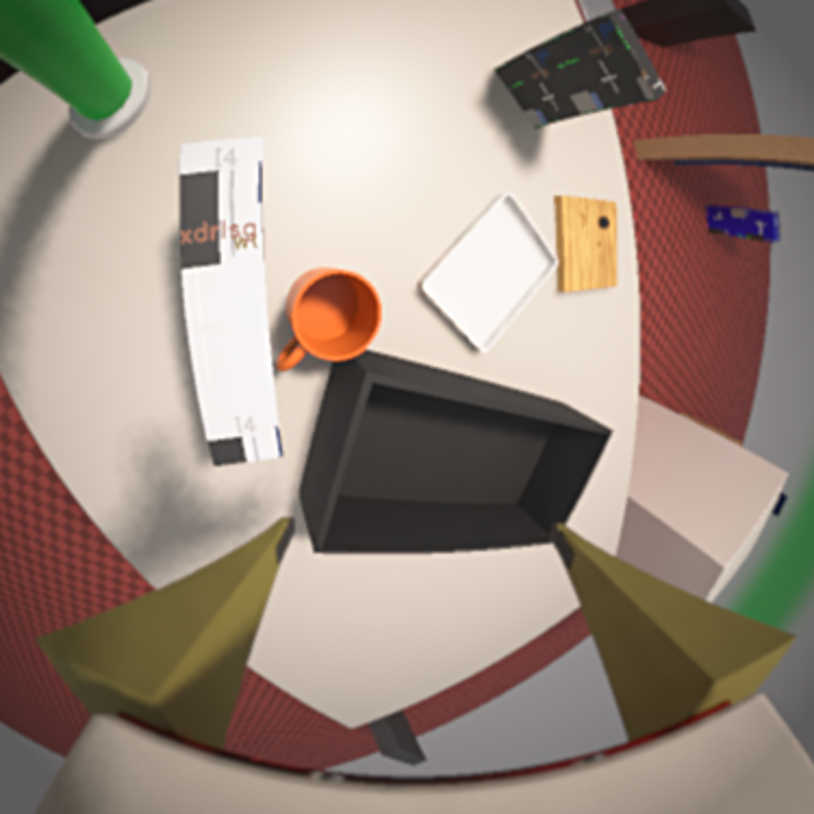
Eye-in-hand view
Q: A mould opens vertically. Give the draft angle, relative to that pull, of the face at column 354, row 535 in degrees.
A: 0 deg
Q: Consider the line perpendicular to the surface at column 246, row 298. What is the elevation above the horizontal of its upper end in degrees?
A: 90 deg
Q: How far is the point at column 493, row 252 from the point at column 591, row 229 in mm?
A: 174 millimeters
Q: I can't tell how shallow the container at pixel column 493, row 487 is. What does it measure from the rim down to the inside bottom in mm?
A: 105 millimeters
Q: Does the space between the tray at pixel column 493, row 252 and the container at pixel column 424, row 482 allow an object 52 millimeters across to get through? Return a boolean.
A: false
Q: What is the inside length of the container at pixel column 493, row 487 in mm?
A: 363 millimeters
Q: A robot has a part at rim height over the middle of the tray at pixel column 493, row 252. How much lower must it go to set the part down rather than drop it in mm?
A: 16 millimeters
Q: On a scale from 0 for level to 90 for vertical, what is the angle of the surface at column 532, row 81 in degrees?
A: 90 deg
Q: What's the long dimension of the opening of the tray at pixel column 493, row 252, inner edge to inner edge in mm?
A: 163 millimeters
